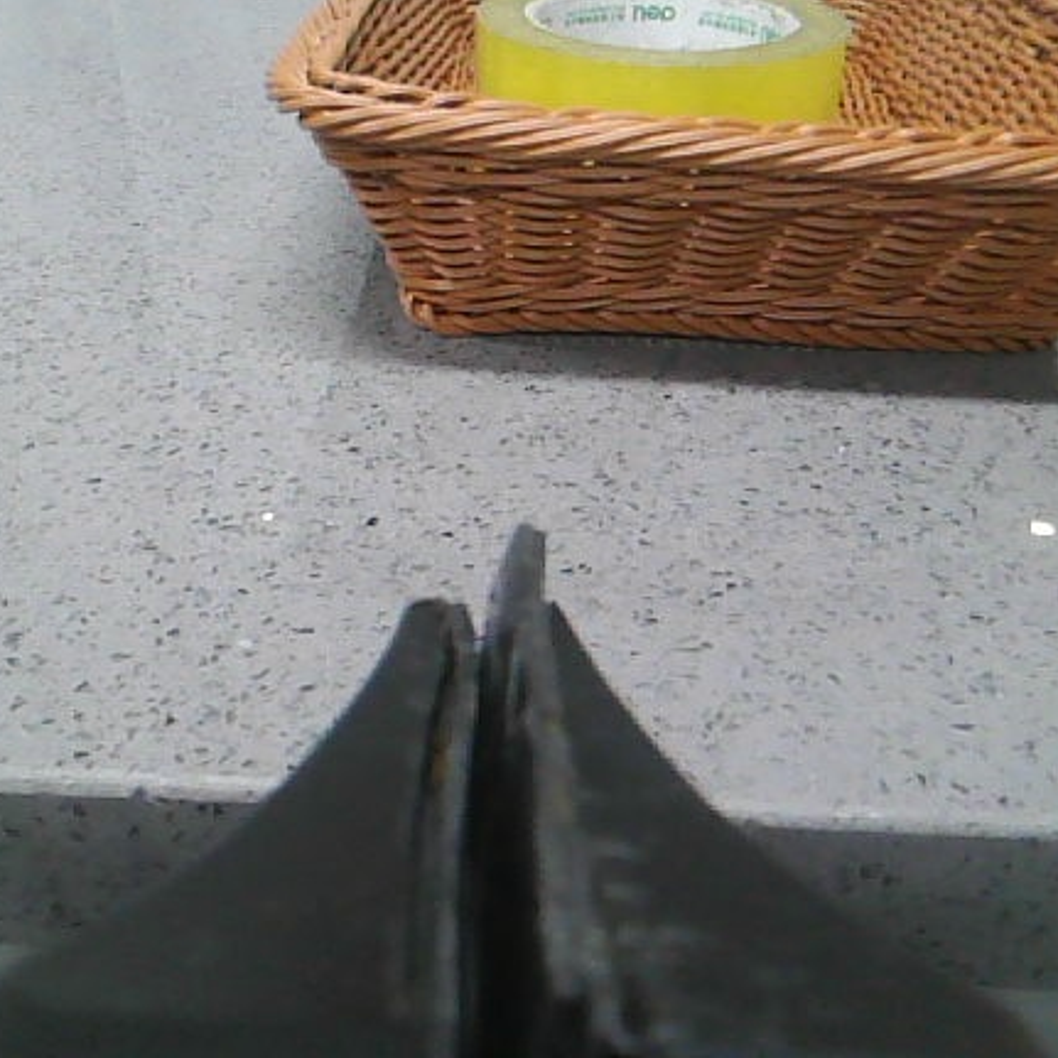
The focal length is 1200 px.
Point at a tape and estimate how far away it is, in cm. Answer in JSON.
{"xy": [769, 62], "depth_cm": 32.2}
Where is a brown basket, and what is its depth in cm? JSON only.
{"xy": [1024, 155], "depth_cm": 25.4}
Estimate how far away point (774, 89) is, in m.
0.324
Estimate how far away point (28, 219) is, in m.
0.373
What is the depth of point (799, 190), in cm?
26.3
